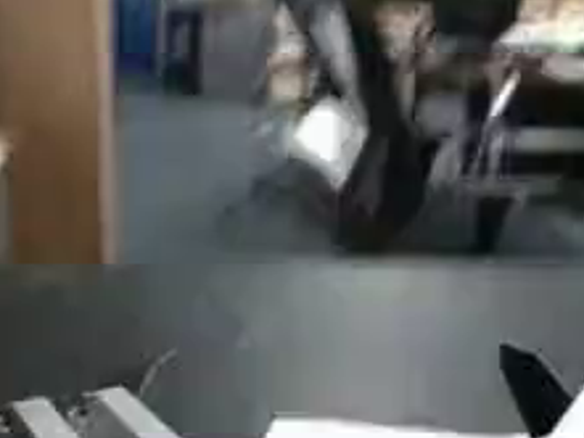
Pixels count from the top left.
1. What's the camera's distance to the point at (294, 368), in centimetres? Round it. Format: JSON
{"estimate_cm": 52}
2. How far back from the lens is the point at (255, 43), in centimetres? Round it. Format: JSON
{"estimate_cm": 667}
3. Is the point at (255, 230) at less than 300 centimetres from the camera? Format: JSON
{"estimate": false}
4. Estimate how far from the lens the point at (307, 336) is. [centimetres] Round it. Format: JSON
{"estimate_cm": 56}
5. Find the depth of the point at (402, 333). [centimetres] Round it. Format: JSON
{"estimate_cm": 57}
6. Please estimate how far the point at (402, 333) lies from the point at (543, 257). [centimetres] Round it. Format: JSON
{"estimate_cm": 126}
